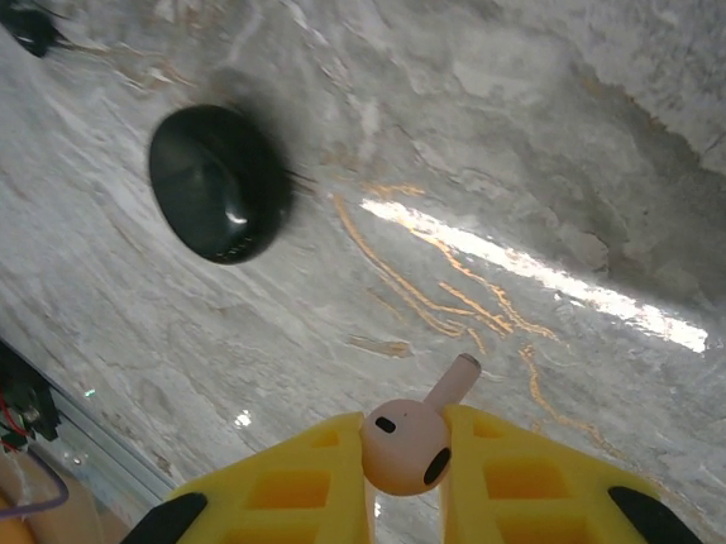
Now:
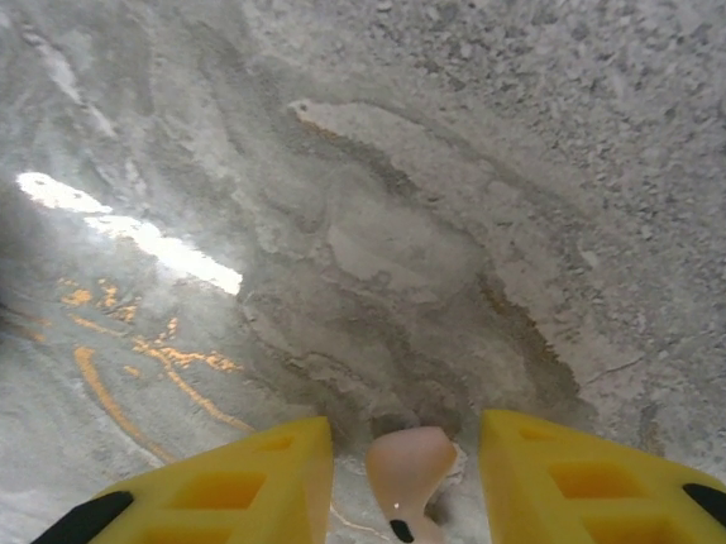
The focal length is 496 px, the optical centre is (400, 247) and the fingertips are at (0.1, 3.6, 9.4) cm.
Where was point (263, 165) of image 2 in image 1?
[403, 30]
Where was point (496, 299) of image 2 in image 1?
[591, 84]
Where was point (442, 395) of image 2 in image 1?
[569, 188]
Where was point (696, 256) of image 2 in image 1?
out of view
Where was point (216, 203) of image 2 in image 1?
[384, 68]
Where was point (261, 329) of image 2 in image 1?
[427, 156]
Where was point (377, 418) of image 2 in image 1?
[523, 218]
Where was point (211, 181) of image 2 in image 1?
[378, 54]
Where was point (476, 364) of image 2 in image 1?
[590, 152]
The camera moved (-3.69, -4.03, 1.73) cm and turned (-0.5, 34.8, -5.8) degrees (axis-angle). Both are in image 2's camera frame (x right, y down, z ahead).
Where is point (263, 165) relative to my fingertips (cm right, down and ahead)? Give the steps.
Match in image 1: (403, 30)
Lens distortion: small
Corrected for the turn = (403, 30) rotated by (0.5, -34.8, 5.8) degrees = (90, -34)
Shift in y = -34 - 165 = -199 px
Pixels from centre = -34 - 247 = -281 px
Depth = (focal length * move down - pixels from centre * move ahead) / shift = (496 * (-4.03) - (-281) * 1.73) / (-199) = (-1998.88 - (-486.13)) / (-199) = -1512.75 / (-199) = 7.6 cm
Right of the camera = (x - centre x) * depth / focal length = (263 - 400) * 7.6 / 496 = -2.1 cm
Down from the camera = (y - centre y) * depth / focal length = (165 - 247) * 7.6 / 496 = -1.3 cm
From the fingertips = (right, down, depth) - fingertips = (-2.1, -1.3, 7.6) - (0.1, 3.6, 9.4) = (-2.2, -4.9, -1.8) cm
Between the fingers? no
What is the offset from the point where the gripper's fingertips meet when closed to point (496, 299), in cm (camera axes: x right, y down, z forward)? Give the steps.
Match in image 1: (591, 84)
Lens distortion: small
Corrected for the turn = (591, 84) rotated by (0.5, -34.8, 5.8) degrees = (295, 91)
Shift in y = 91 - 299 = -208 px
Pixels from centre = 91 - 247 = -156 px
Depth = (focal length * move down - pixels from centre * move ahead) / shift = (496 * (-4.03) - (-156) * 1.73) / (-208) = (-1998.88 - (-269.88)) / (-208) = -1729 / (-208) = 8.3 cm
Right of the camera = (x - centre x) * depth / focal length = (496 - 400) * 8.3 / 496 = 1.6 cm
Down from the camera = (y - centre y) * depth / focal length = (299 - 247) * 8.3 / 496 = 0.9 cm
From the fingertips = (right, down, depth) - fingertips = (1.6, 0.9, 8.3) - (0.1, 3.6, 9.4) = (1.5, -2.7, -1.1) cm
Between the fingers? no
